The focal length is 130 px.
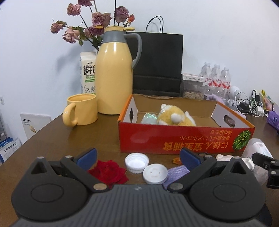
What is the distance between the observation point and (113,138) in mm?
307

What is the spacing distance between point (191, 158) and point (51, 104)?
35.68 inches

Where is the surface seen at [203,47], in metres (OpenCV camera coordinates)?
(0.338, -0.364, 0.551)

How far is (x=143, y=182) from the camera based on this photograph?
0.187 m

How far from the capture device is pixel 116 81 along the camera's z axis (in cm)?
40.4

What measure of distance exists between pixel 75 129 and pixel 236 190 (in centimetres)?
36.9

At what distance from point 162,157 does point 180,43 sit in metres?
0.457

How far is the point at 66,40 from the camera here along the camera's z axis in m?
0.385

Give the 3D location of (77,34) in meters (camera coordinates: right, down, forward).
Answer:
(-0.240, -0.319, 0.394)

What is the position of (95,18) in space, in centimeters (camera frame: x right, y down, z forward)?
(-15.9, -36.2, 35.8)

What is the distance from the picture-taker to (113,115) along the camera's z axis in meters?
0.435

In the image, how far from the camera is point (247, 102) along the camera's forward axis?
0.575 metres

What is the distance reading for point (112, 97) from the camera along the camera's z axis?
1.372 feet

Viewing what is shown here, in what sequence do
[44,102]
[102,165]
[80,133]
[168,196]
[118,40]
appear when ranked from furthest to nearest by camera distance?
[44,102]
[118,40]
[80,133]
[102,165]
[168,196]

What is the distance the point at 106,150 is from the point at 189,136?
170mm

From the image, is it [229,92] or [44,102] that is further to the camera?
[44,102]

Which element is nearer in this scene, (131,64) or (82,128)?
(82,128)

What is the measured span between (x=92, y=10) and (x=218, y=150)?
32.80 inches

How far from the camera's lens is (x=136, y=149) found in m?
0.252

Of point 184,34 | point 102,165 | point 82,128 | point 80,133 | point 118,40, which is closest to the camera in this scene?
point 102,165

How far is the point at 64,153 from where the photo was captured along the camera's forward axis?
23.9cm

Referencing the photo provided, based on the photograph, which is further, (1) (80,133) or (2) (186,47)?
(2) (186,47)

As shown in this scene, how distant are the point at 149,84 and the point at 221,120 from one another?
329mm
